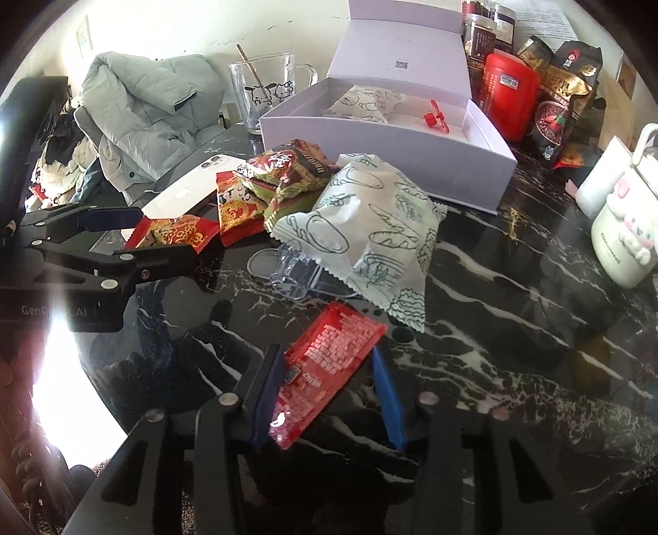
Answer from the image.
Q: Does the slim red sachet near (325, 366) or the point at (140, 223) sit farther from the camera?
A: point at (140, 223)
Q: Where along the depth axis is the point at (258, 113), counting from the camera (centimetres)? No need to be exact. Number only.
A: 25
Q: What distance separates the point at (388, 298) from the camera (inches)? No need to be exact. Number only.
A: 5
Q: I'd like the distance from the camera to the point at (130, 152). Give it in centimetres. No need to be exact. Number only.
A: 46
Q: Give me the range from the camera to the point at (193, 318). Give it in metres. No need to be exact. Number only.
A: 0.14
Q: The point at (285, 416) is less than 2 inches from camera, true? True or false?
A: false
